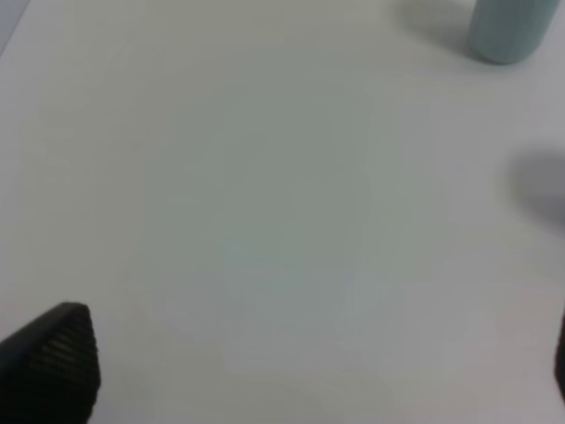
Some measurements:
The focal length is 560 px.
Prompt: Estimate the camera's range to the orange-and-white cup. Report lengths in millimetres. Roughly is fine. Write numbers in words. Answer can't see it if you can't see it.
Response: can't see it

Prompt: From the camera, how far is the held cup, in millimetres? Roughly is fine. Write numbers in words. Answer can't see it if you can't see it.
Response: can't see it

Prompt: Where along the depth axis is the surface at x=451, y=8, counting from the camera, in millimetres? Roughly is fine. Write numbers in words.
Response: four hundred eighty-five millimetres

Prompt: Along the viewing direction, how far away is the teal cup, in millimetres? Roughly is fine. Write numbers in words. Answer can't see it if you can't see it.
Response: four hundred three millimetres

